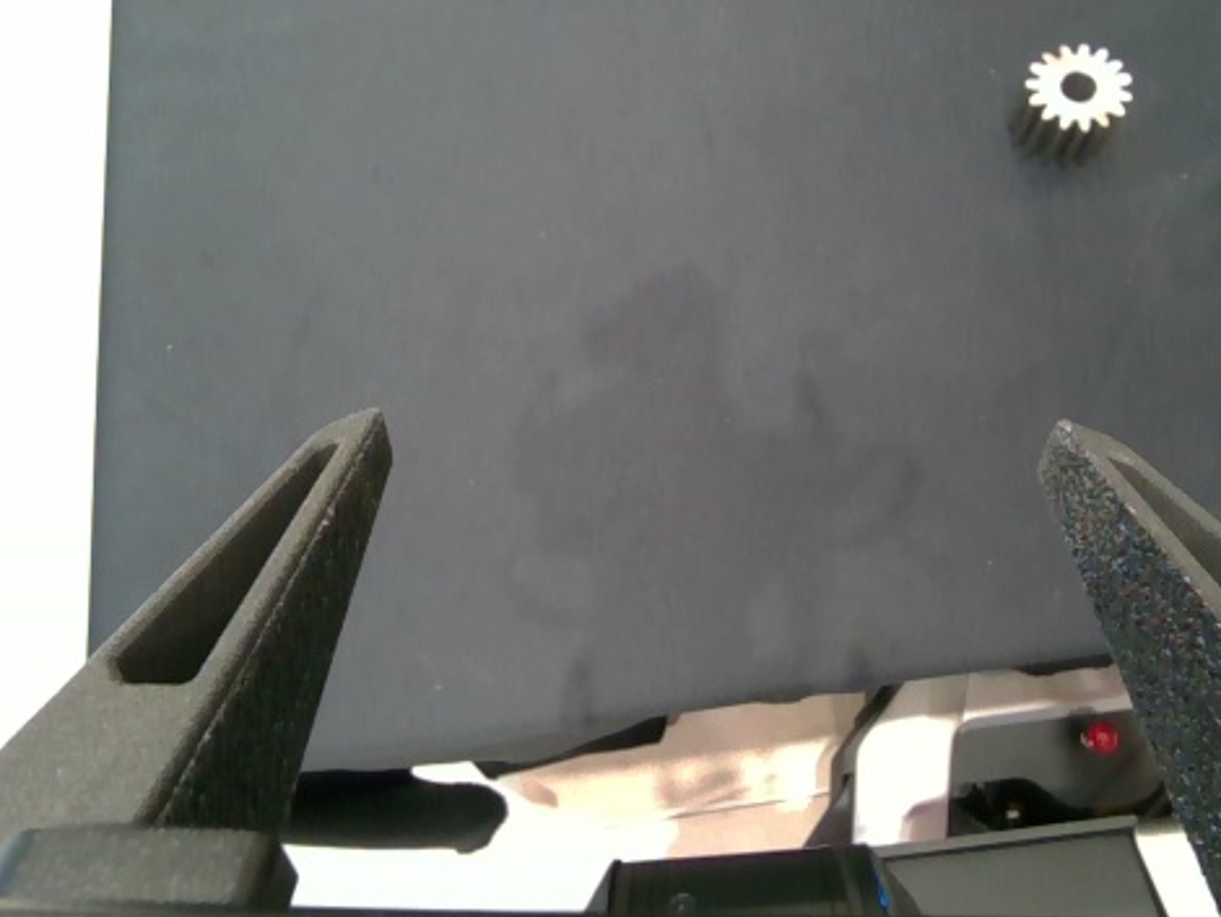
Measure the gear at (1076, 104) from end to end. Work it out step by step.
Physical span ~ 3.9 cm
Edges: (1027, 87), (1118, 119)
Span in pixels = sqrt((1118 - 1027)**2 + (119 - 87)**2) = 96 px
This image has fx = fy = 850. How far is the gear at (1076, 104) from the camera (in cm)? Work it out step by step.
Depth = focal length * physical span / span in pixels = 850 * 3.9 / 96 = 34.5 cm
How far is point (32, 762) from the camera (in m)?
0.067
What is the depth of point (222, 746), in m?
0.074
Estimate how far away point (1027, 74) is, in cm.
38.2
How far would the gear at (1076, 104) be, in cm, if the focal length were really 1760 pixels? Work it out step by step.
Depth = focal length * physical span / span in pixels = 1760 * 3.9 / 96 = 71.5 cm
